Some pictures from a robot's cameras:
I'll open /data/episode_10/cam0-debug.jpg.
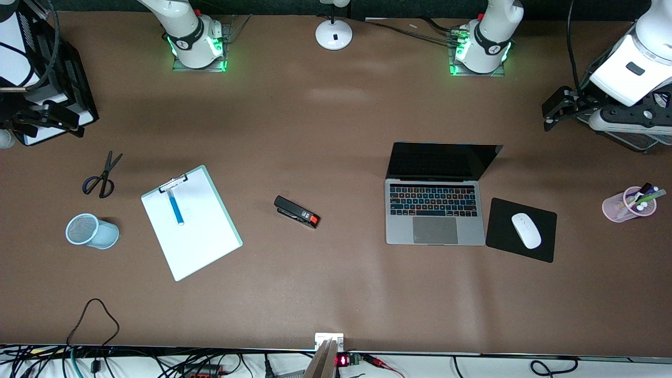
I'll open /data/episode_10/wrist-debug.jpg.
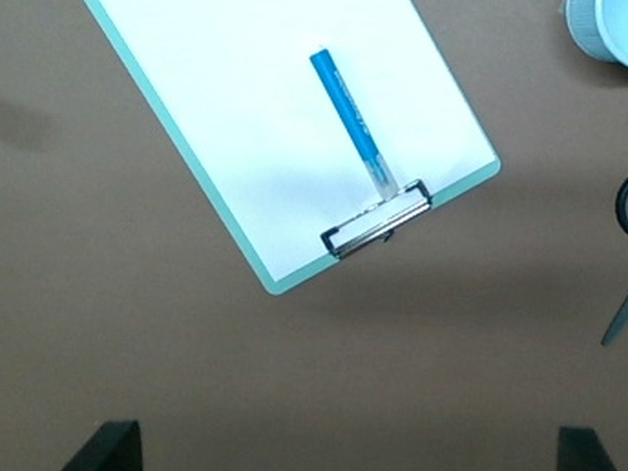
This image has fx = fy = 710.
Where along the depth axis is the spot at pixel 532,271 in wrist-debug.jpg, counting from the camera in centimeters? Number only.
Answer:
57
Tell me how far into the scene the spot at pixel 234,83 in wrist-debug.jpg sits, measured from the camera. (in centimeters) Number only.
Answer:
57
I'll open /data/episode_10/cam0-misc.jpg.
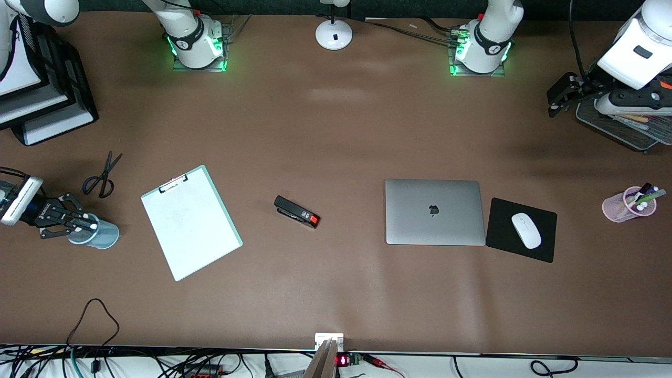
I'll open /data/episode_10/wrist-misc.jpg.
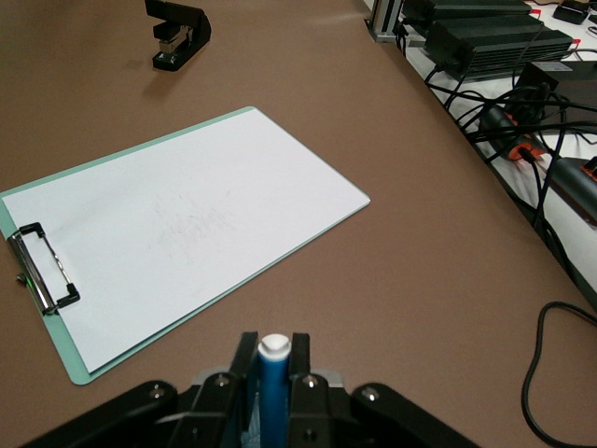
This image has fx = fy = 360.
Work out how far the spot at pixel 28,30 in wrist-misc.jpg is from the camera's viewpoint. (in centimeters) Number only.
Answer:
56
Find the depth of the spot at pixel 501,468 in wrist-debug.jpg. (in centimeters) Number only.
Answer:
62
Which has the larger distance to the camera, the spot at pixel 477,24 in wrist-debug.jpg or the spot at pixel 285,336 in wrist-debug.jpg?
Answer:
spot at pixel 285,336 in wrist-debug.jpg
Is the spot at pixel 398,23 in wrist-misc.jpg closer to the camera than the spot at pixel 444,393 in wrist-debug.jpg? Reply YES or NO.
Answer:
NO
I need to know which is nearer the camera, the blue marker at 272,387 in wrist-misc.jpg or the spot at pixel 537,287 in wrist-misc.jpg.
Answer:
blue marker at 272,387 in wrist-misc.jpg
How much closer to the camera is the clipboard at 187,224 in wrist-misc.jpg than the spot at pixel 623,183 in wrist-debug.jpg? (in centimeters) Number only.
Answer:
20
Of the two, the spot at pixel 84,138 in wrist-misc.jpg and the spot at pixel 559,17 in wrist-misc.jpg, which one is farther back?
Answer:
spot at pixel 559,17 in wrist-misc.jpg
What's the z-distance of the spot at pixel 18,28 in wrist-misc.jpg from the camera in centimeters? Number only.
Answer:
56
